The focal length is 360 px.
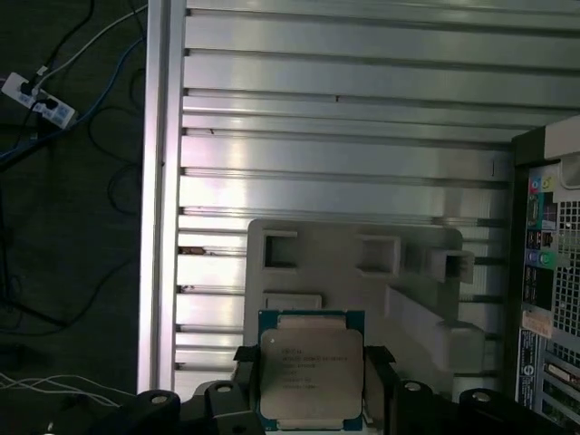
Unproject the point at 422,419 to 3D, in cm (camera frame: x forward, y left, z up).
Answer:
(9.6, -3.6, -5.3)

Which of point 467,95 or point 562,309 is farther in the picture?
point 467,95

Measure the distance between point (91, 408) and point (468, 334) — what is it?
4.415ft

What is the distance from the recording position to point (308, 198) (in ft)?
1.19

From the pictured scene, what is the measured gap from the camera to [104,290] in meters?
1.17

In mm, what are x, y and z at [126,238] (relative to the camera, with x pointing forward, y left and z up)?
(1162, 532, -55)

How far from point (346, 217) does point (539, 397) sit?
0.26 metres

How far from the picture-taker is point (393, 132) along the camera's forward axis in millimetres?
362

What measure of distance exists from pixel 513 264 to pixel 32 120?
1.33 m

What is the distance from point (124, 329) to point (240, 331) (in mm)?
976

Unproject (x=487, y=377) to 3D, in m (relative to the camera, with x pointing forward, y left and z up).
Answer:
(0.373, -0.207, -0.163)

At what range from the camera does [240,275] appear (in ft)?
1.19

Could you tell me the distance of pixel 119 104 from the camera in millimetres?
1148

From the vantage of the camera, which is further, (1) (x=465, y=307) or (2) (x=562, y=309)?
(1) (x=465, y=307)

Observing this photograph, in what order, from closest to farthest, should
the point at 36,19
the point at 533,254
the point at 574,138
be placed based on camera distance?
the point at 574,138
the point at 533,254
the point at 36,19

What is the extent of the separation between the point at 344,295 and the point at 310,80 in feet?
0.72

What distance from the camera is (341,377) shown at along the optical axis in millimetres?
142

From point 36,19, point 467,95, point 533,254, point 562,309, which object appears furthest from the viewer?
point 36,19

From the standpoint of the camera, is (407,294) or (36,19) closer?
(407,294)

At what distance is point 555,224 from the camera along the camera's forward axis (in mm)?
313

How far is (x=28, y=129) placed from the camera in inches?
43.45

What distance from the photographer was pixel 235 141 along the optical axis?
358mm

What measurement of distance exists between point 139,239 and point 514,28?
1.11m
